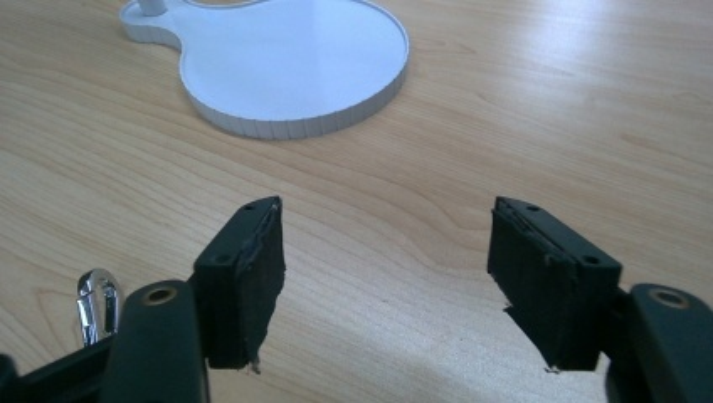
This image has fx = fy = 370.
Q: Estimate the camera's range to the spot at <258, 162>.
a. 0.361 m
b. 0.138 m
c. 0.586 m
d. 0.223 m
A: d
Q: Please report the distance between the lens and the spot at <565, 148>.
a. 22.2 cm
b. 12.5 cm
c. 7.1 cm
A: a
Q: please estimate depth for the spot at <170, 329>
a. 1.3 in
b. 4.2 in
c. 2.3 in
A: c
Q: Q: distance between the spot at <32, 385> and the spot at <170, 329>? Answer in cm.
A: 2.0 cm.
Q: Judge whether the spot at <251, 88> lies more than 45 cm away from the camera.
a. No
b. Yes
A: a
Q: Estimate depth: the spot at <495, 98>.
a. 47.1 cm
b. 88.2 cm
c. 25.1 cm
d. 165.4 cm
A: c
